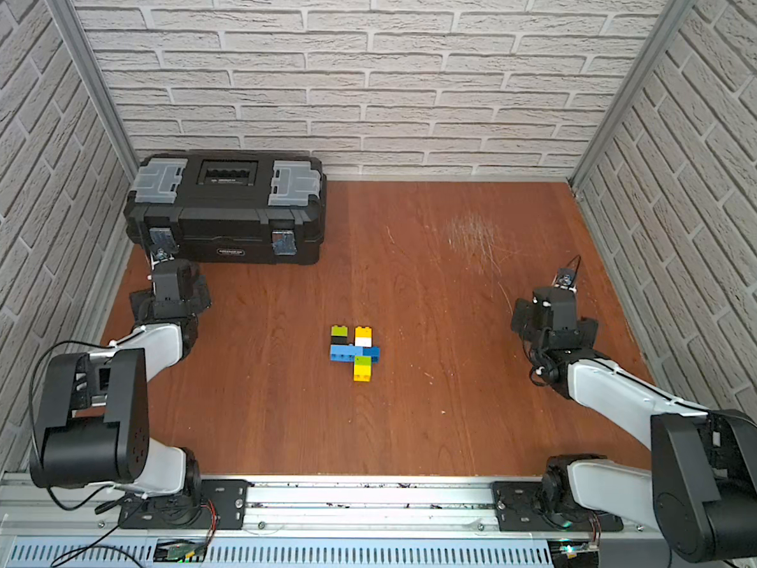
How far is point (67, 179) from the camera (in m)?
0.947
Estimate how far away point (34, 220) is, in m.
0.844
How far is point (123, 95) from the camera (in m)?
1.082
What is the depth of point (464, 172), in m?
1.263
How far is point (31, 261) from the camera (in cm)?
83.4
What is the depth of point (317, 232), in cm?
96.4
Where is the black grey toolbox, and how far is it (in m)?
(182, 207), 0.921 m
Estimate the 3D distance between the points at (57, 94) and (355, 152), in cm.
67.5
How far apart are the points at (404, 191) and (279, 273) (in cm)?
40.2
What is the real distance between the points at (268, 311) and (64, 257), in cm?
42.9
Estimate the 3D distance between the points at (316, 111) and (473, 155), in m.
0.434
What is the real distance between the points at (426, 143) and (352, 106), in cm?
22.2
